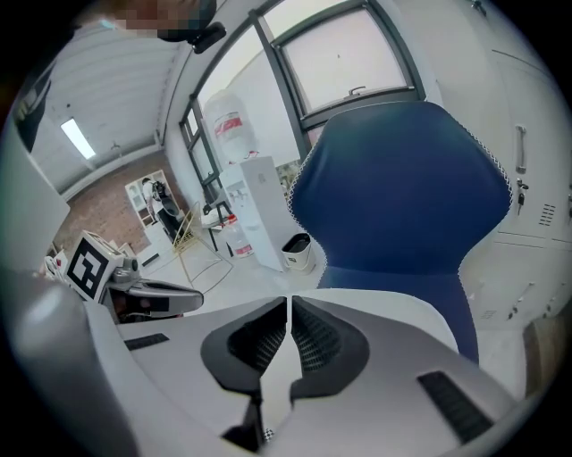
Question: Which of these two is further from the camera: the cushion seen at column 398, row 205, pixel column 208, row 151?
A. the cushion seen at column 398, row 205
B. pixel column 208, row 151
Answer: B

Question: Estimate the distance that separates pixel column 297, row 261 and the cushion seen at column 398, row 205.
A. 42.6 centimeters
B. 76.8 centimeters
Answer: B

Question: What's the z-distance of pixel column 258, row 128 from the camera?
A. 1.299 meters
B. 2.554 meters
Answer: A

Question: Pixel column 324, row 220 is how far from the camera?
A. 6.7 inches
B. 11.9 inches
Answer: B

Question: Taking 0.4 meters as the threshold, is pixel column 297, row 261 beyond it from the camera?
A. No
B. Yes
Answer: B

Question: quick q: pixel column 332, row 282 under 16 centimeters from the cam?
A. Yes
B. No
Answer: B

